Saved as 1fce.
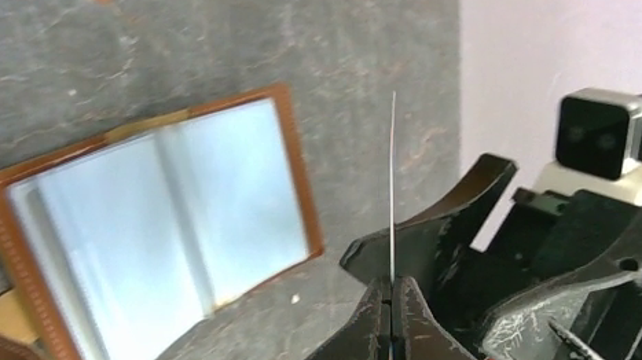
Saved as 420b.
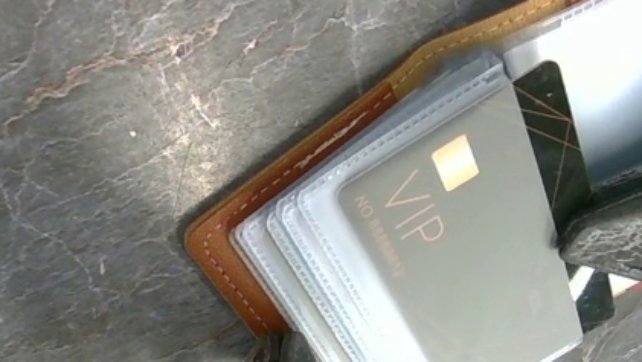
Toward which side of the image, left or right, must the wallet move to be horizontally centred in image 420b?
Left

